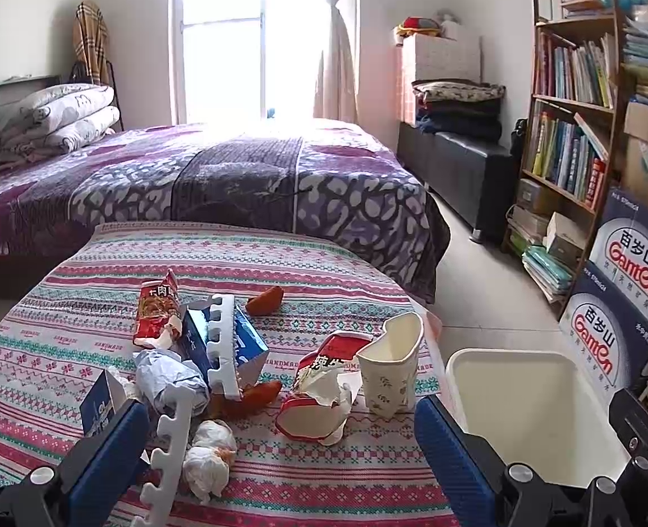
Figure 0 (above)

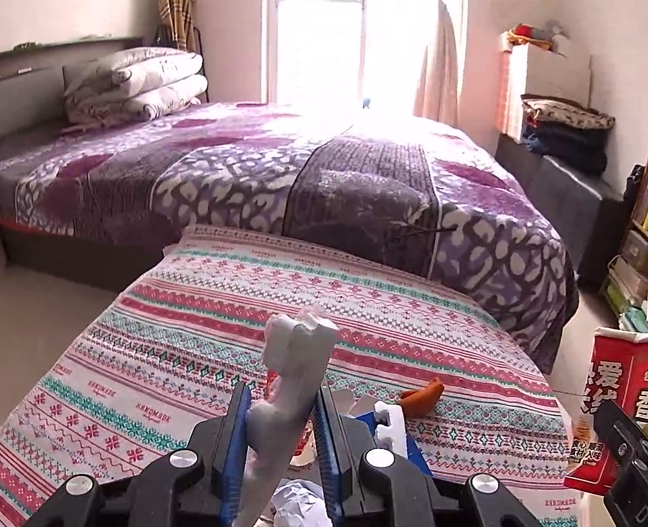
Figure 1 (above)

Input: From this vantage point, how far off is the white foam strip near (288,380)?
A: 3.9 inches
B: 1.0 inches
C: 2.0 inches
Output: A
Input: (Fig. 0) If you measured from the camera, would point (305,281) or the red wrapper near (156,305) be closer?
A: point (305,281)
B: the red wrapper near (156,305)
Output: B
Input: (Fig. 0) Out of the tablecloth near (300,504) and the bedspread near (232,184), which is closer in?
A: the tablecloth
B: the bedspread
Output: A
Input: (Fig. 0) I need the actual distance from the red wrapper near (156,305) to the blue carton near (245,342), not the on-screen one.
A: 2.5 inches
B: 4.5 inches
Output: B
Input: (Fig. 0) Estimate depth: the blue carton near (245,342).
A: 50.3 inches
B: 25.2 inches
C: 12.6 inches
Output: C
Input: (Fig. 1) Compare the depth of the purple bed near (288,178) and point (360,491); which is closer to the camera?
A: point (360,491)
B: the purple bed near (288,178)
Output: A
